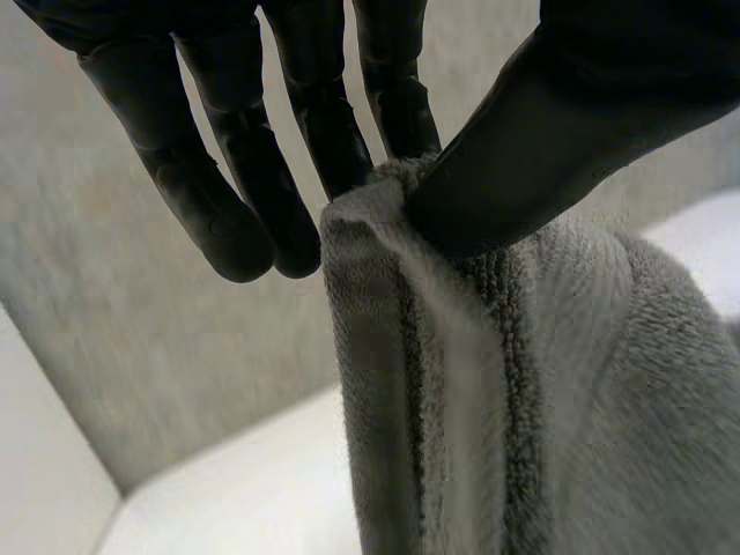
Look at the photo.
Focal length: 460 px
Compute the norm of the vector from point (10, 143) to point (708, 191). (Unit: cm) About 119.7 cm.
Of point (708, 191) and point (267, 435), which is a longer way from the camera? Point (708, 191).
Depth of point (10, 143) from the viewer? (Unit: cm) About 62.5 cm.
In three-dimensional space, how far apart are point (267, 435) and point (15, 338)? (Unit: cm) About 38.2 cm.
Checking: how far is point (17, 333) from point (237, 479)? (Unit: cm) About 38.3 cm.
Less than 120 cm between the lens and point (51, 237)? Yes.
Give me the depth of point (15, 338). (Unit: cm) About 63.6 cm.
